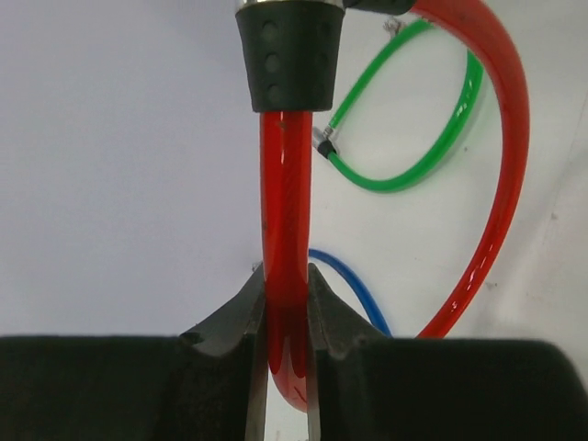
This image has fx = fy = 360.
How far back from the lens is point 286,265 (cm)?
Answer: Close to 9.6 cm.
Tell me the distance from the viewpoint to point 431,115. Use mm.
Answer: Point 431,115 sits about 331 mm away.
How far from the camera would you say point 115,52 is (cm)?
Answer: Roughly 50.2 cm.
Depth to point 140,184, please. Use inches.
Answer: 21.2 in or so.
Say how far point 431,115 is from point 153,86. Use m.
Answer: It's about 0.405 m.
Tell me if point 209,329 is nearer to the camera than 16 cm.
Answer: yes
